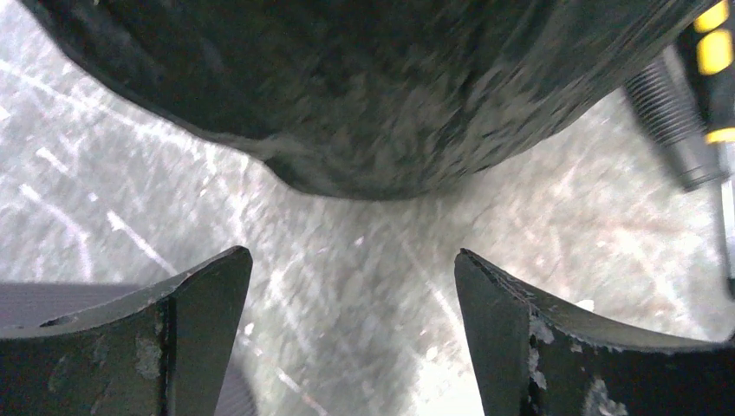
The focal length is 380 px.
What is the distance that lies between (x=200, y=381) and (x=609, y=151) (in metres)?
0.277

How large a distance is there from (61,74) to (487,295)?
46.8 centimetres

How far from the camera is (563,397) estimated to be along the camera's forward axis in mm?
68

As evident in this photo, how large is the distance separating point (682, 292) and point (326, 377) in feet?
0.805

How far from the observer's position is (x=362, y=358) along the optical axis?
273mm

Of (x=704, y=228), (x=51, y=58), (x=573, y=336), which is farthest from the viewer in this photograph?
(x=51, y=58)

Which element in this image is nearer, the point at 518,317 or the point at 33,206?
the point at 518,317

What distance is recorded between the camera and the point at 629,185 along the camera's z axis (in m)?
0.250

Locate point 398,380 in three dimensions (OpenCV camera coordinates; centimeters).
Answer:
(2.3, 12.1, 26.6)

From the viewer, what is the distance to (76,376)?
60mm

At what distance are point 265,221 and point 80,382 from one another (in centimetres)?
24.6

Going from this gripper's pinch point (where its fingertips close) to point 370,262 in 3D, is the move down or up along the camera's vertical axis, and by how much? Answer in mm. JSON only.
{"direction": "down", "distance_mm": 21}

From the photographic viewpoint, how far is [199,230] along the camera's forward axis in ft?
1.041

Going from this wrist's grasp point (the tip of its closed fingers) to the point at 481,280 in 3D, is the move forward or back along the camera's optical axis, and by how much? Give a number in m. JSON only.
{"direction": "back", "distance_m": 0.035}

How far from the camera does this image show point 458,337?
0.261m

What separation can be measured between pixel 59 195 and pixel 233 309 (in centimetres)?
34.0

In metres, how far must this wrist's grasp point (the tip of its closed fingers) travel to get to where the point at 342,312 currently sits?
0.145

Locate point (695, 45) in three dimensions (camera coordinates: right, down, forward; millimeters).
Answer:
(209, -105, 235)

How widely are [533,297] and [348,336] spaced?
8.06 inches

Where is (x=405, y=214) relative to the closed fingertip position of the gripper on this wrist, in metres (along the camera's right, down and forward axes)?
(0.035, -0.014, 0.131)

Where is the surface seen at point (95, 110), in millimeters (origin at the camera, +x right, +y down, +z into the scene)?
(-264, -97, 360)

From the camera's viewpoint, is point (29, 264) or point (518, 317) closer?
point (518, 317)

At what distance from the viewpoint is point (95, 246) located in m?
0.338

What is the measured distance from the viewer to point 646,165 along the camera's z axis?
0.817 feet

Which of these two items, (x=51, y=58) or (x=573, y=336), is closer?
(x=573, y=336)

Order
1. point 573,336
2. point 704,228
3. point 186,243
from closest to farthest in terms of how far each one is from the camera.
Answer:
point 573,336, point 704,228, point 186,243

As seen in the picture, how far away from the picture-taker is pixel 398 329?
0.888 ft
